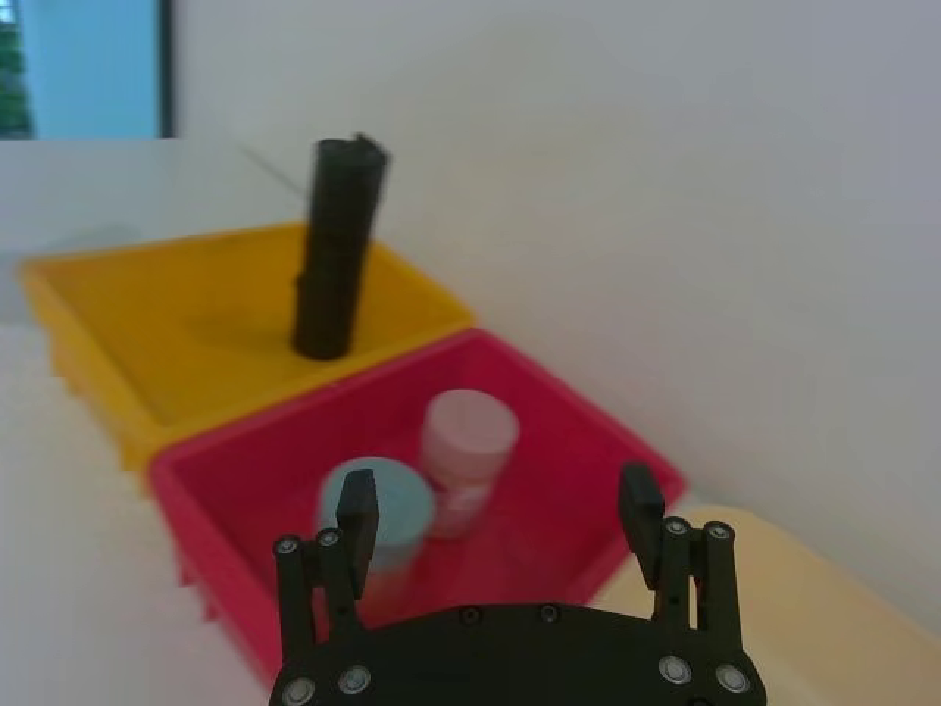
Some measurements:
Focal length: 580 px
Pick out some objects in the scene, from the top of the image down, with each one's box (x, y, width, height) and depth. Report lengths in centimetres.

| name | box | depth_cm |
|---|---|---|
| black cylinder | [293, 135, 95, 225] | 36.4 |
| yellow plastic bin | [21, 224, 452, 253] | 42.0 |
| red plastic bin | [153, 331, 531, 350] | 37.8 |
| bottle with pink lid | [421, 390, 98, 148] | 31.0 |
| bottle with blue lid | [315, 456, 120, 162] | 26.1 |

